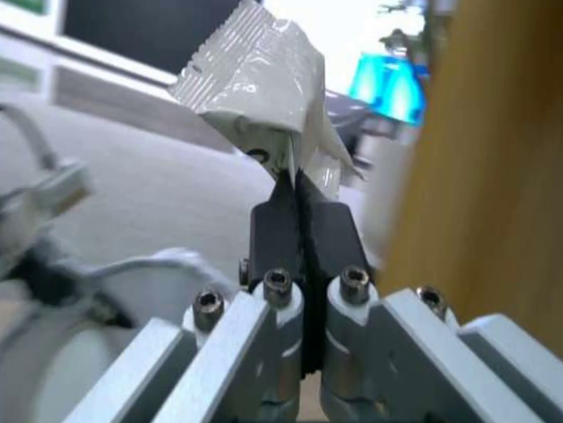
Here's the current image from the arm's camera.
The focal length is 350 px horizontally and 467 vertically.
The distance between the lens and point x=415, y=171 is 33.5 centimetres.
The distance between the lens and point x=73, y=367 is 31.8 centimetres.
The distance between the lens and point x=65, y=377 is 31.2 centimetres.
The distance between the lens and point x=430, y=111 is 31.8 centimetres.
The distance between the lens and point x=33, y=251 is 29.5 centimetres.
